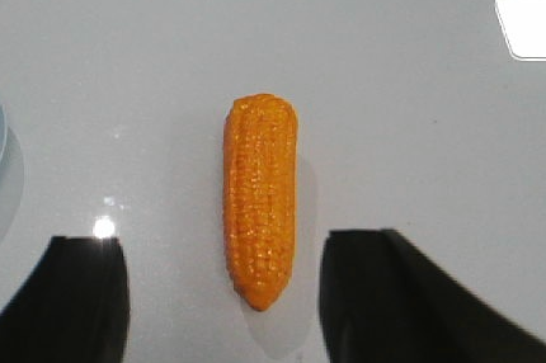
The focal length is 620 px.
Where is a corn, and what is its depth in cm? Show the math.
Location: (262, 123)
Edge pixels: (260, 94), (260, 310)
Size in the image = 310 − 94 = 216 px
True size ≈ 13.0 cm
Depth = focal length × true size ÷ size in the image = 620 × 13.0 ÷ 216 = 37.3 cm
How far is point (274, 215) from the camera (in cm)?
34.1
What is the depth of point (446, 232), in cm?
36.8
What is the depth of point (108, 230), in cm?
38.1
